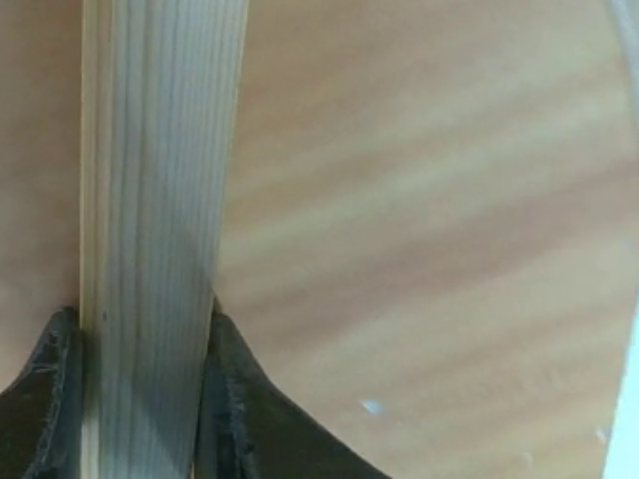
Nearer to camera: the surface at column 421, row 402, or the surface at column 96, row 367?

the surface at column 96, row 367

How do the surface at column 248, row 312 and the surface at column 404, row 18 compare, which is closer to the camera?

the surface at column 404, row 18

Straight-line distance, the surface at column 491, row 343 to the surface at column 204, row 318?

5.6 centimeters

How far away from the viewer does the surface at column 212, row 103 sit?

11.9 centimeters

If you measured from the camera, would the surface at column 204, row 318 or the surface at column 491, row 343 be closer?

the surface at column 204, row 318

In three-dimensional space, how far apart are the surface at column 96, row 367 and the surface at column 421, row 402?

7.7 centimeters

